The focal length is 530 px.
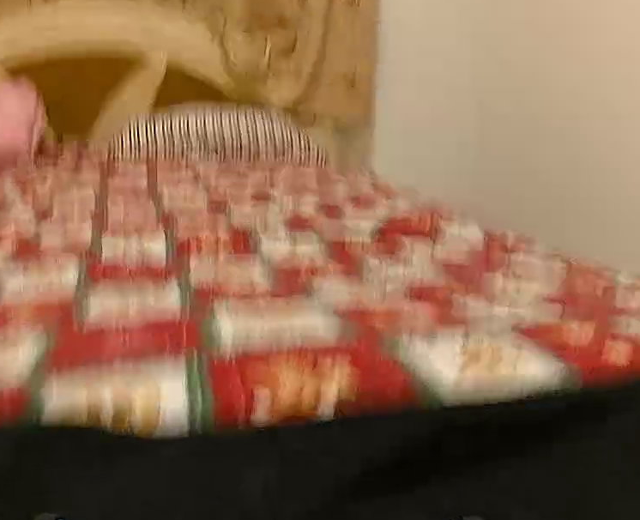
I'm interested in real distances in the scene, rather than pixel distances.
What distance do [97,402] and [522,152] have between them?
69.21 inches

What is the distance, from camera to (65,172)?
110.8 cm

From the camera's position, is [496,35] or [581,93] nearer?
[581,93]

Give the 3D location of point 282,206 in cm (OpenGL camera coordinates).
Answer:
(-6.0, 8.9, -86.9)

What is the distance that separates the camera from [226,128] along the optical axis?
1.583 meters

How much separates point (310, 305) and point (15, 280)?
0.961ft

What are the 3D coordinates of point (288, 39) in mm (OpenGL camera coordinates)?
(-91, 798, -1788)

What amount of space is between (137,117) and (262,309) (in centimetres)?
155.4

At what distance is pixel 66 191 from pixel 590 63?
1477mm

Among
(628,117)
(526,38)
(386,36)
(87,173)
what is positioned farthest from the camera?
(386,36)

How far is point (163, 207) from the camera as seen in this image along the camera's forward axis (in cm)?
78.4

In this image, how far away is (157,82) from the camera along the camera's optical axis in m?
1.695

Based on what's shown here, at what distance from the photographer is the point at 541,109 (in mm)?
1625

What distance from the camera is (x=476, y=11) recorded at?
6.121ft

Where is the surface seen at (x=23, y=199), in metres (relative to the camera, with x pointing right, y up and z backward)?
(-0.501, 0.126, -0.811)

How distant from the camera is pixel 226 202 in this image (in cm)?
84.2

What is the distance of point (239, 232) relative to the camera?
67.4cm

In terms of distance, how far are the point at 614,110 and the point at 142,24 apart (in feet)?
4.936

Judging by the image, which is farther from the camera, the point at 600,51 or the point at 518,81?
the point at 518,81

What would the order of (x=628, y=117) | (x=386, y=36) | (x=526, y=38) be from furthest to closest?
(x=386, y=36) > (x=526, y=38) > (x=628, y=117)

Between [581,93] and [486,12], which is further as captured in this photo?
[486,12]

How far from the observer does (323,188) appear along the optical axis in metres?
1.084

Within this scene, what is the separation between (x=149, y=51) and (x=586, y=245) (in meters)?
1.524
